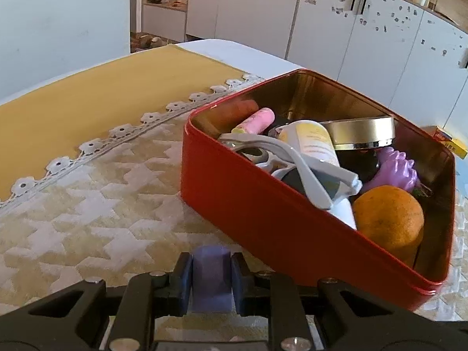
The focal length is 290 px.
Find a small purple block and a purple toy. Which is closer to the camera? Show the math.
Small purple block: at (212, 277), depth ≈ 12.6 cm
Purple toy: at (397, 168), depth ≈ 19.0 cm
Comparison: 12.6 < 19.0
Closer: small purple block
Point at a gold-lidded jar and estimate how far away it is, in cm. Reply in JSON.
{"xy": [360, 133], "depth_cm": 20.9}
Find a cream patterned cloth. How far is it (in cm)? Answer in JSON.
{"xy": [65, 227], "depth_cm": 18.5}
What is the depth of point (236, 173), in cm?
15.9
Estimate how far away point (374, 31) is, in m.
1.430
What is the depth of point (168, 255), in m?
0.182
